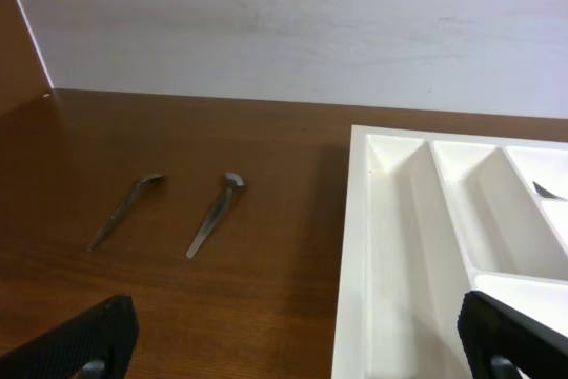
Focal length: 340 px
Work out how far the gripper fingertips are from the silver utensil seen at [232, 179]. Roughly is fine.
Answer: approximately 334 mm
